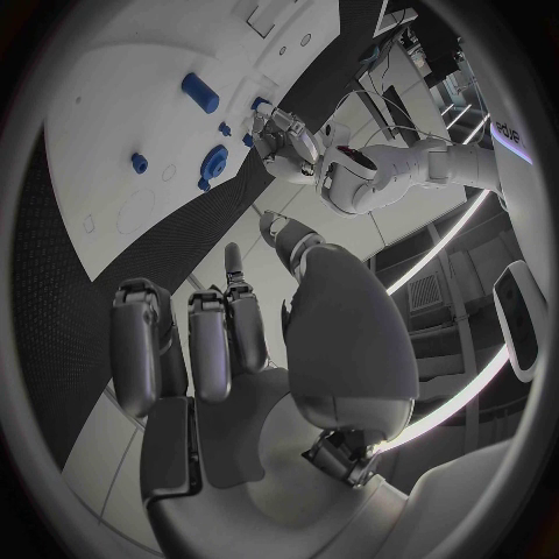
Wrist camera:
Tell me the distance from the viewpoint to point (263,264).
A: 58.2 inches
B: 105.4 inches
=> A
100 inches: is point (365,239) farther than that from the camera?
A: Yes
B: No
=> B
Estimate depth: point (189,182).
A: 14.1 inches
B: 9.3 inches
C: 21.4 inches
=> B
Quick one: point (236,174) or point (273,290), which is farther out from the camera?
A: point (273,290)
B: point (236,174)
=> A
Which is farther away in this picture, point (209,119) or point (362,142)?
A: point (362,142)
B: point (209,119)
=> A
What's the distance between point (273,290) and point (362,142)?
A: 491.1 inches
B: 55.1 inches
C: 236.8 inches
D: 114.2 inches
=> B
